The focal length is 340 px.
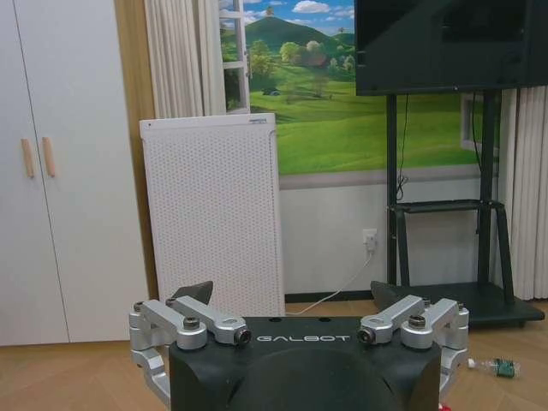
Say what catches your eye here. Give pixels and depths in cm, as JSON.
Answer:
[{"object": "green label", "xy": [497, 367], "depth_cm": 130.7}]

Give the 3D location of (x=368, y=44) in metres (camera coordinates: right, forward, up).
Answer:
(0.433, 1.540, 0.769)

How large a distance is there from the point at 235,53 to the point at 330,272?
1.35 metres

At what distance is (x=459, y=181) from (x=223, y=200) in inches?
53.34

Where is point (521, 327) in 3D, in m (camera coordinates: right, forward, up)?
(1.193, 1.608, -0.563)

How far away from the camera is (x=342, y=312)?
186.4 cm

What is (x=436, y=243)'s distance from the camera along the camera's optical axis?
6.420ft

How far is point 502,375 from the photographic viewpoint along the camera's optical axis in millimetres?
1295

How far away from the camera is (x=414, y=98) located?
182.4cm

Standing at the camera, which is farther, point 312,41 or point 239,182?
point 312,41

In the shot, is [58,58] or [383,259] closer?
[58,58]

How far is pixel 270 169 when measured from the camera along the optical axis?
1.39 meters

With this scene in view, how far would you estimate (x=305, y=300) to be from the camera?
202.5 cm

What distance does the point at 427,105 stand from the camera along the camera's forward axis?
6.003 ft

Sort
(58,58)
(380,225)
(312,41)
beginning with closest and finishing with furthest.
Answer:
1. (58,58)
2. (312,41)
3. (380,225)

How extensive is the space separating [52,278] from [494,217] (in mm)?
2282

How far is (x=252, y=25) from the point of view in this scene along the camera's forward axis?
5.852 feet

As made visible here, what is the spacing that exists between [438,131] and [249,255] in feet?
4.15
